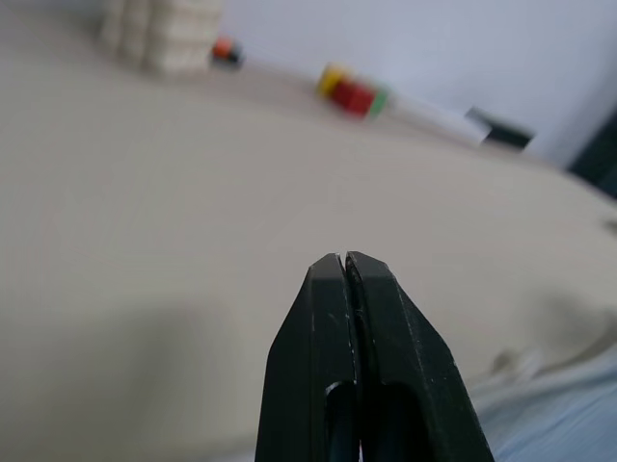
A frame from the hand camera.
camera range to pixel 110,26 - 372 mm
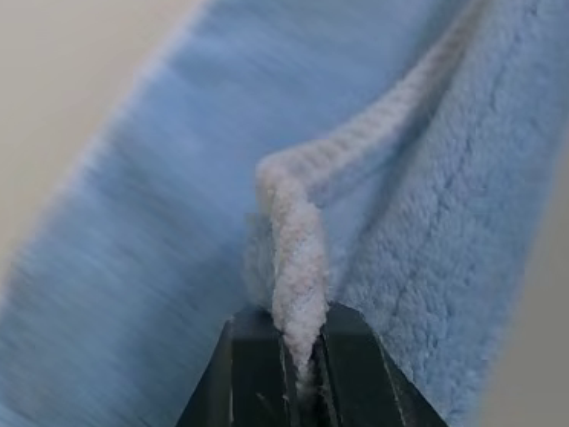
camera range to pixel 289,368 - 71 mm
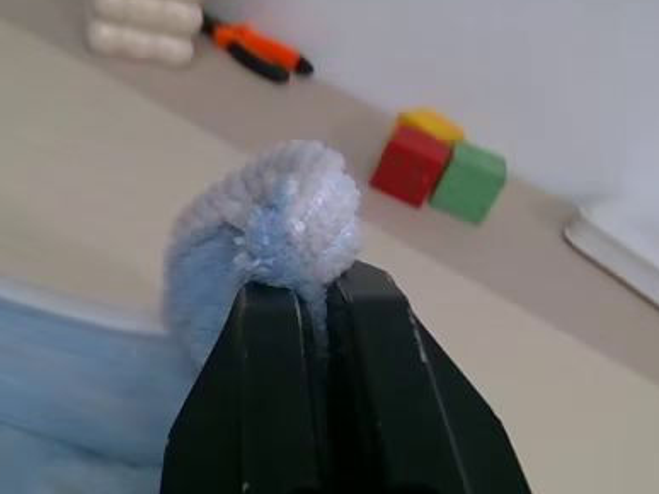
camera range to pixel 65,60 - 479 mm
